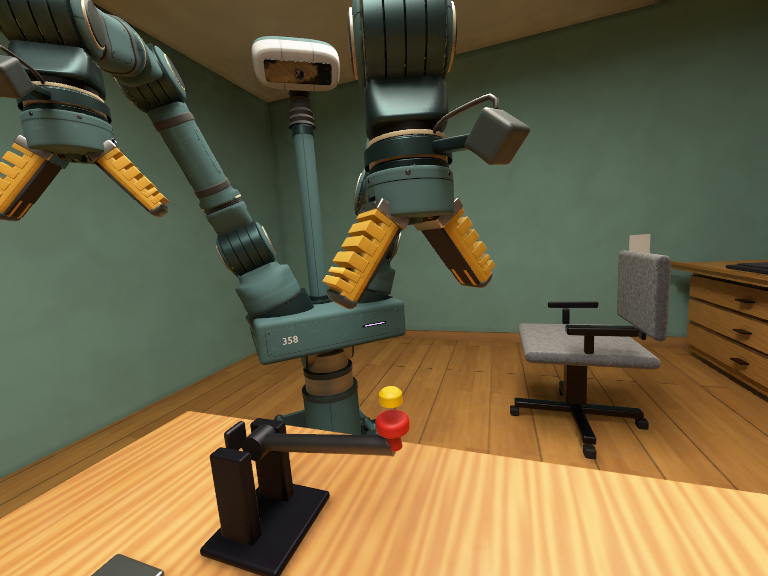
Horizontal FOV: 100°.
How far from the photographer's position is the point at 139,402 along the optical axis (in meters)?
2.37

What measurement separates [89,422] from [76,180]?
154.8 centimetres

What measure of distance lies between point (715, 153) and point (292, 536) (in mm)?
3768

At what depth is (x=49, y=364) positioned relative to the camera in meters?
1.90

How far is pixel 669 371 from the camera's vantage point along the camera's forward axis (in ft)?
7.81

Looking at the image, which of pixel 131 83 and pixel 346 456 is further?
pixel 131 83

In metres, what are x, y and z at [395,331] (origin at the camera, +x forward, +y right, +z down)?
(0.863, 0.031, 0.117)

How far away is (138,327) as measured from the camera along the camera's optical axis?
237.0cm

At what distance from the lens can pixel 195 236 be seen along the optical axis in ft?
9.30

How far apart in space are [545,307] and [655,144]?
161.1 cm

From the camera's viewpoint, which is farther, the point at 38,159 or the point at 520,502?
the point at 520,502

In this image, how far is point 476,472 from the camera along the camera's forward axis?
1.436 feet

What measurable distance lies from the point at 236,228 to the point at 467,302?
2.92 m

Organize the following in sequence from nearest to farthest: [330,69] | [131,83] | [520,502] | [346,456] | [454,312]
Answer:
[520,502]
[346,456]
[131,83]
[330,69]
[454,312]

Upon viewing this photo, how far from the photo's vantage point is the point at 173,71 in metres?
0.60

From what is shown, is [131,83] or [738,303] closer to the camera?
[131,83]

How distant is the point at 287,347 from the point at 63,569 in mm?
447

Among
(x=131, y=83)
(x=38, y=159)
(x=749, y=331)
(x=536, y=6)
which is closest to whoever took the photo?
(x=38, y=159)

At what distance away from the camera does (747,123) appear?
247.7cm

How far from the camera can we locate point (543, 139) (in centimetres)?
293.1

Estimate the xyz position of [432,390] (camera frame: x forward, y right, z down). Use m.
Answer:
(2.346, 0.353, 0.747)

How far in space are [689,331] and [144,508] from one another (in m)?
3.45

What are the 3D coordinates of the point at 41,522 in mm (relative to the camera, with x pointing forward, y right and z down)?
(405, -431, 295)
